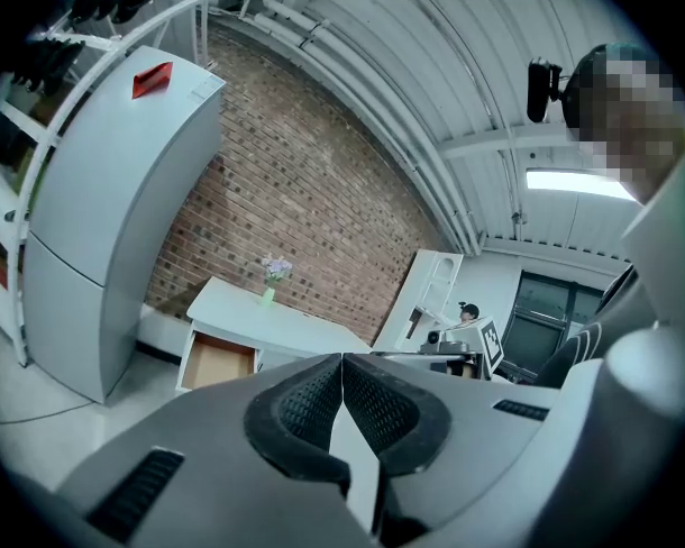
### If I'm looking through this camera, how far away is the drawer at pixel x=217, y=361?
I'd say 0.634 m.

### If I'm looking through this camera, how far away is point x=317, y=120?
I'd say 1.148 m.

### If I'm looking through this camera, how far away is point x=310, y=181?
I'd say 1.251 m.

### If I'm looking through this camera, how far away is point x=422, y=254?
I'd say 2.042 m.

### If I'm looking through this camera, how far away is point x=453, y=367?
I'd say 0.168 m.

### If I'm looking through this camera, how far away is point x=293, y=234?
I'd say 1.272 m.

